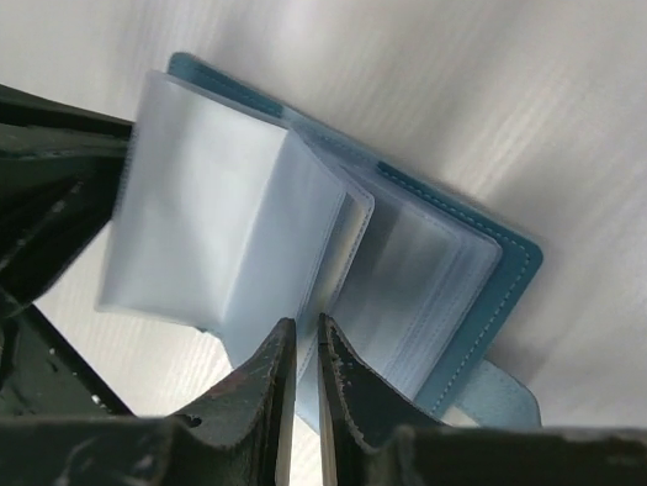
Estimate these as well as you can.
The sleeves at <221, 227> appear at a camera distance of 18.3 centimetres.
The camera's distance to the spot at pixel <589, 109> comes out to 12.9 centimetres.
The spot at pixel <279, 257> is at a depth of 16.7 centimetres.
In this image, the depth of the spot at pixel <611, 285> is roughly 13.5 centimetres.
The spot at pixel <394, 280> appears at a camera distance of 15.7 centimetres.
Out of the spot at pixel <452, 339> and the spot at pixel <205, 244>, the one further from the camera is the spot at pixel <205, 244>.
